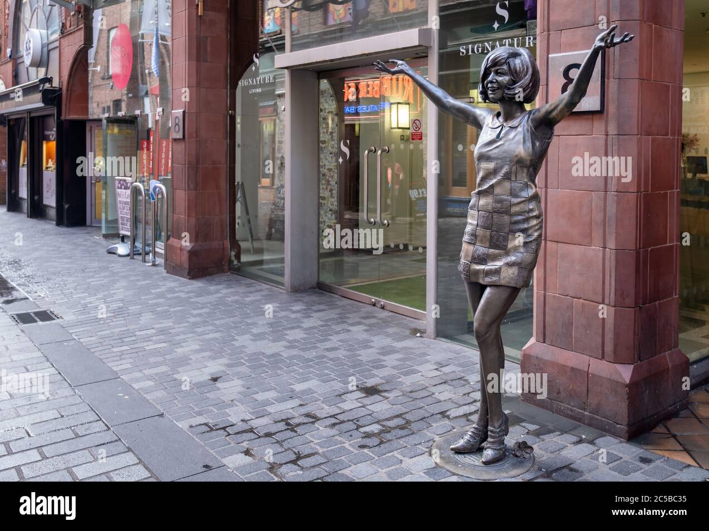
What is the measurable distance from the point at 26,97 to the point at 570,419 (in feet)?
60.7

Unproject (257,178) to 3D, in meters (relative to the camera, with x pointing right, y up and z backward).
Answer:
(-1.39, 1.24, -10.67)

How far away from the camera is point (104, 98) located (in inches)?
644

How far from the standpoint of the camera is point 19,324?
311 inches

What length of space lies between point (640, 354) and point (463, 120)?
192 centimetres

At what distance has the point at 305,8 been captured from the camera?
9.00m

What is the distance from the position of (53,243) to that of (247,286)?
662 cm

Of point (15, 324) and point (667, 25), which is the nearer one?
point (667, 25)

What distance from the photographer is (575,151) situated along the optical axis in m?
4.96

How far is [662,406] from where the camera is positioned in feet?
16.4

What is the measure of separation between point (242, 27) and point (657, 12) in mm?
7202

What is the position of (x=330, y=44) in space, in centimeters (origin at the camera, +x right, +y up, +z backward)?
(-28, 257, -866)

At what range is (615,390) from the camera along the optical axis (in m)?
4.75

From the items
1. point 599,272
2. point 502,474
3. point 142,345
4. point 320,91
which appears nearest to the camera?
point 502,474

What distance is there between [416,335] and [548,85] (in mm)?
3069

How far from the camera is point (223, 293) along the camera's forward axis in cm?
962

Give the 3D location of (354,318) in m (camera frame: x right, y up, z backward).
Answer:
(0.00, -0.58, -8.15)

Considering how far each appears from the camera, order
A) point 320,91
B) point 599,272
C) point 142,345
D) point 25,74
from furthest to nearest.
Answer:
point 25,74 > point 320,91 > point 142,345 > point 599,272

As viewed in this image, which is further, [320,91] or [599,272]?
[320,91]

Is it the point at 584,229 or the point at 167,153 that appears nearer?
the point at 584,229

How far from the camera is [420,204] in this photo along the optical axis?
8033 millimetres

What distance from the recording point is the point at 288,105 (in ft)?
30.9

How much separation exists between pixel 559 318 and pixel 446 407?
100cm
